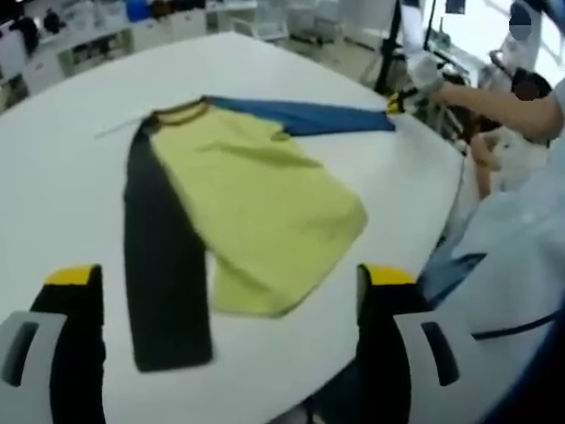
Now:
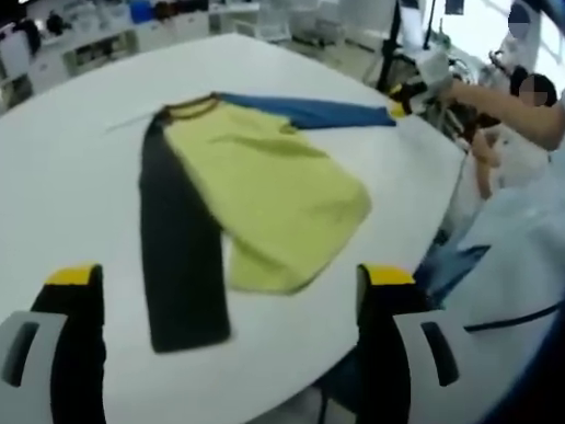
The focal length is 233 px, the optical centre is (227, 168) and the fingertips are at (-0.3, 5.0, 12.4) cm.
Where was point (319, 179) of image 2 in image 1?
[311, 191]
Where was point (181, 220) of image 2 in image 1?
[165, 236]
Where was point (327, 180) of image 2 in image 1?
[321, 192]
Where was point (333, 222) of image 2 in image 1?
[325, 240]
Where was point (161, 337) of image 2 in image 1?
[145, 356]
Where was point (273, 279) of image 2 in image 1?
[259, 302]
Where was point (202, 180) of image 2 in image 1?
[187, 193]
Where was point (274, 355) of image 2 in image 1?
[258, 377]
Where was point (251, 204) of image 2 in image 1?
[238, 220]
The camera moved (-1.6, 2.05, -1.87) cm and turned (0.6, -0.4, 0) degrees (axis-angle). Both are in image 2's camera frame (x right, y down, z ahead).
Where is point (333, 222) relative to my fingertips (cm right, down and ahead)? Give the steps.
Same point in image 1: (325, 240)
Lens distortion: significant, but it mostly cancels in the depth
With the camera's turn undone = (325, 240) rotated by (-0.6, 0.4, 0) degrees = (327, 243)
Parallax in y = 243 - 222 = 21 px
Pixels from centre = 243 - 168 = 75 px
Depth = (focal length × move down - pixels from centre × move ahead) / parallax = (233 × 2.05 - 75 × (-1.87)) / 21 = (477.65 - (-140.25)) / 21 = 617.9 / 21 = 29.4 cm
Right of the camera ≈ 14.6 cm
Down from the camera ≈ 7.5 cm
Offset = (right, down, depth) - fingertips = (14.6, 7.5, 29.4) - (-0.3, 5.0, 12.4) = (14.9, 2.5, 17.0) cm
Between the fingers? no
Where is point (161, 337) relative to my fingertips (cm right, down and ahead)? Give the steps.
Same point in image 1: (145, 356)
Lens distortion: too large to triangulate
Estimated depth ≈ 19.4 cm
Right of the camera ≈ -7.1 cm
Down from the camera ≈ 18.1 cm
Offset = (right, down, depth) - fingertips = (-7.1, 18.1, 19.4) - (-0.3, 5.0, 12.4) = (-6.8, 13.1, 7.0) cm
Between the fingers? no
